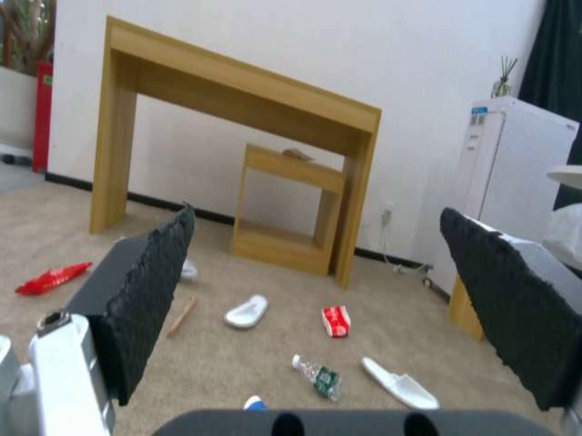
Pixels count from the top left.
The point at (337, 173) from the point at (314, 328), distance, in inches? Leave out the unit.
29
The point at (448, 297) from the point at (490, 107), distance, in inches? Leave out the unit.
38
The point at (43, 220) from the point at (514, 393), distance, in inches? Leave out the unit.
87
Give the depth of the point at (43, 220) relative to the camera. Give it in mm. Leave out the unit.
1418
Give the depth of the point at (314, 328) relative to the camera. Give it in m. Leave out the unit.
1.22
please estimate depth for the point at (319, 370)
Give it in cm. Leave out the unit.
91
